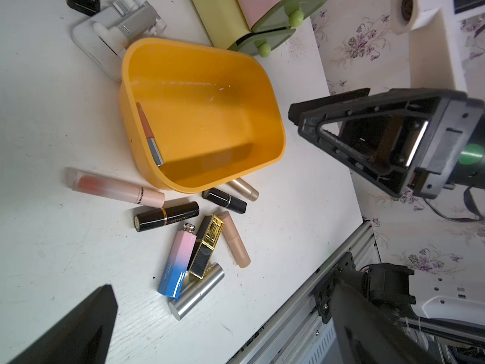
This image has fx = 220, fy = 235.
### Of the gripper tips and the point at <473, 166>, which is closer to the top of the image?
the point at <473, 166>

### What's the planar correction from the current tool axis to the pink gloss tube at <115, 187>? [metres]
0.121m to the left and 0.028m down

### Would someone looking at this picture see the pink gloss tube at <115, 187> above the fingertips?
yes

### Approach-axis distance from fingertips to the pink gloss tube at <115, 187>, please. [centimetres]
13.6cm

